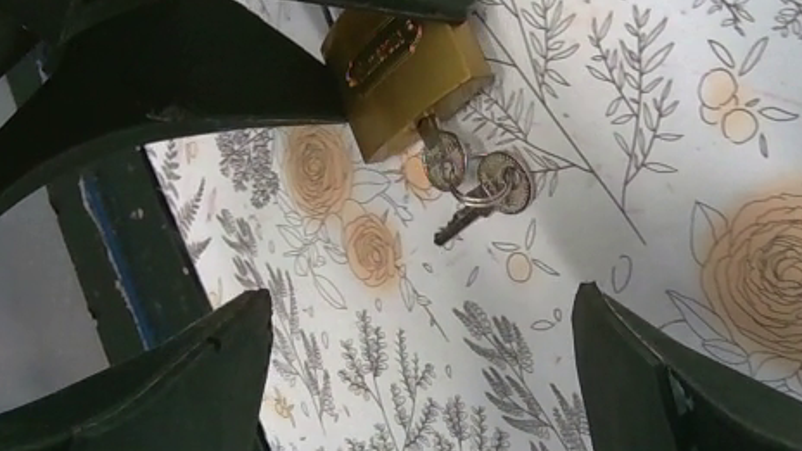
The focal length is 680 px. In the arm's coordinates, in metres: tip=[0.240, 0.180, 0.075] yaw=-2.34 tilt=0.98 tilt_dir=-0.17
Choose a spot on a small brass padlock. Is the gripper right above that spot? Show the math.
Small brass padlock: pixel (403, 68)
Spot straight below the gripper: (567, 265)
Error right in the image ~ -0.044 m
Error up in the image ~ 0.057 m
Image right, in the arm's axes = (cos(yaw), sin(yaw)) = (cos(-2.34), sin(-2.34)) = (-0.696, -0.718)
Image up, in the arm's axes = (-sin(yaw), cos(yaw)) = (0.718, -0.696)
Move = error right * image right + error up * image up = -0.044 * (-0.696, -0.718) + 0.057 * (0.718, -0.696) = (0.072, -0.008) m
Goal = tip + move = (0.240, 0.180) + (0.072, -0.008) = (0.312, 0.172) m
Length of the move = sqrt(0.072**2 + (-0.008)**2) = 0.072 m
Lined up (within 0.02 m)? 0.072 >= 0.02, so no
